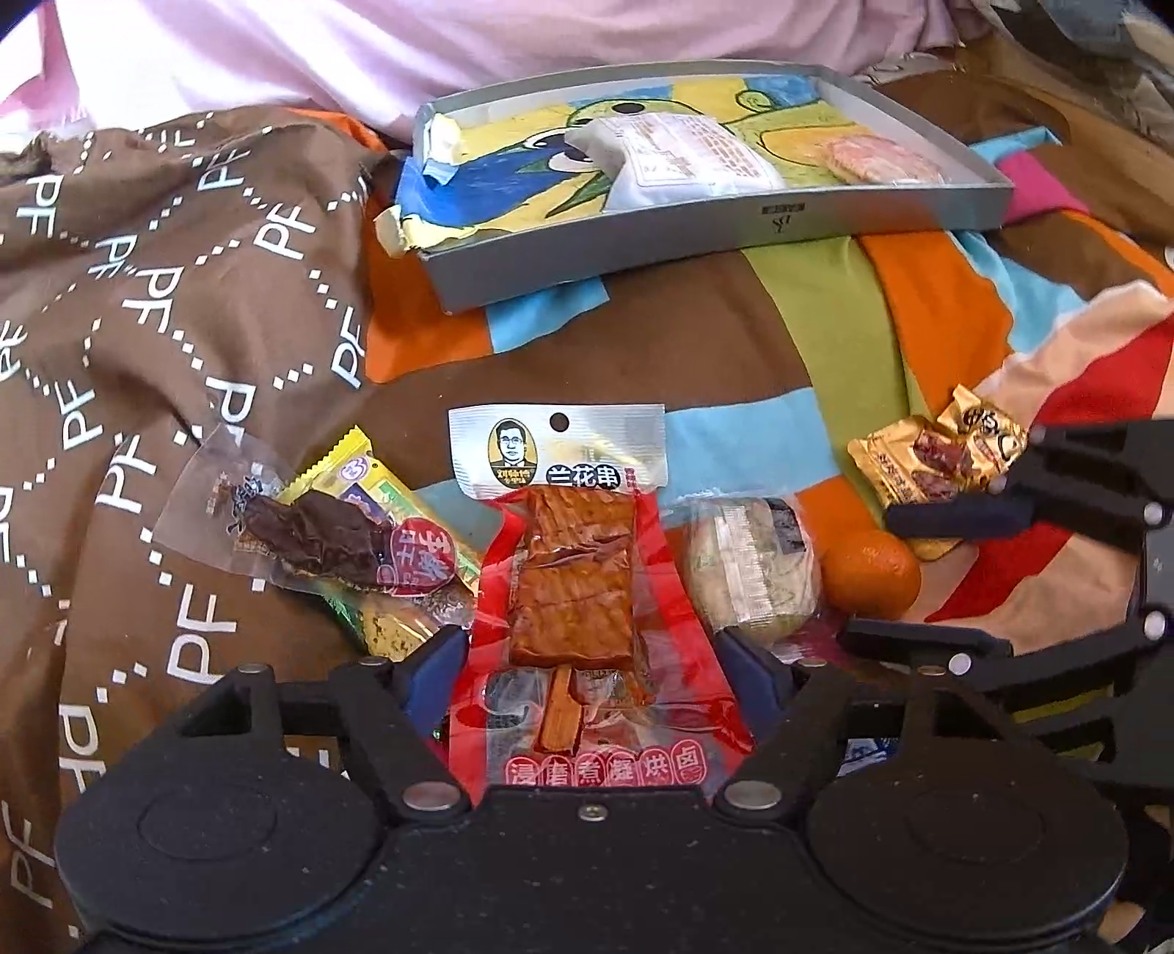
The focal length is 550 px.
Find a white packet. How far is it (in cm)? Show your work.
Location: (507, 448)
Opposite edges: (452, 454), (664, 443)
Size in the image = sqrt((664 - 452)^2 + (454 - 443)^2) = 212 px
Real size ≈ 7.7 cm
Depth = focal length * real size / size in the image = 550 * 7.7 / 212 = 20.0 cm
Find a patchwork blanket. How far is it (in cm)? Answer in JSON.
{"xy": [193, 273], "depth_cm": 17.1}
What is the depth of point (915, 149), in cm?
28.5
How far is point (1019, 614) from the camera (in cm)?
15.3
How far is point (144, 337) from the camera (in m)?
0.156
